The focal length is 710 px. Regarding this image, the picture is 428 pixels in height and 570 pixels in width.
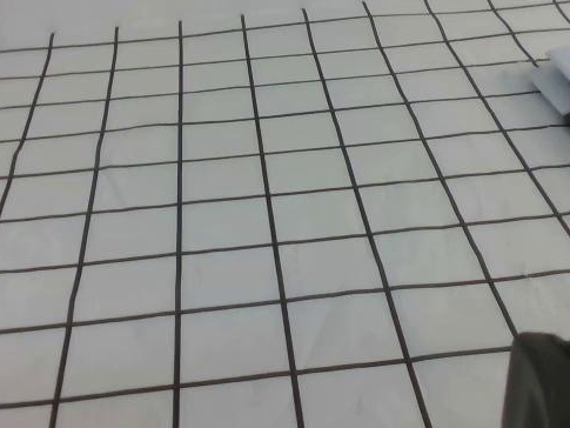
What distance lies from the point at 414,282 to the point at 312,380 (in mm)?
75

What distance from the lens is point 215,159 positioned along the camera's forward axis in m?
0.432

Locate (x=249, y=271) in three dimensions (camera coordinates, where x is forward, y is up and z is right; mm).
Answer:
(356, -29, -18)

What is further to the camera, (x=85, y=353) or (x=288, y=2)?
(x=288, y=2)

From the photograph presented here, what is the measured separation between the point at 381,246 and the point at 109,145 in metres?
0.193

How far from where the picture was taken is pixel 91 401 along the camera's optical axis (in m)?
0.302

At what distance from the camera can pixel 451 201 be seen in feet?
1.283

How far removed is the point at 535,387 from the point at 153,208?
1.064 feet

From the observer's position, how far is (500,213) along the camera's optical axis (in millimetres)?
380

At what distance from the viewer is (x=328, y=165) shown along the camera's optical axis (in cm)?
42.2

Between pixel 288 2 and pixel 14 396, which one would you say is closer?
pixel 14 396

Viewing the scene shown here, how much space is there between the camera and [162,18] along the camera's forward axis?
582mm

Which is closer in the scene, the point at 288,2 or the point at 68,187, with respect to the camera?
the point at 68,187

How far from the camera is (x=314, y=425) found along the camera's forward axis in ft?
0.941

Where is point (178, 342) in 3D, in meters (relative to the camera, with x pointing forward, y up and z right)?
(0.324, -0.059, -0.049)

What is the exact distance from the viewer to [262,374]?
0.308m

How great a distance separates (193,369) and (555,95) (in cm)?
29.9

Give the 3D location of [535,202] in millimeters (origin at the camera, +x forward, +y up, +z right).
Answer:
(385, 6, 135)

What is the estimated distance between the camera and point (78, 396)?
12.01 inches

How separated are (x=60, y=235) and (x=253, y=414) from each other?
16.0 centimetres

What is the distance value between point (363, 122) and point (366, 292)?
5.84 inches
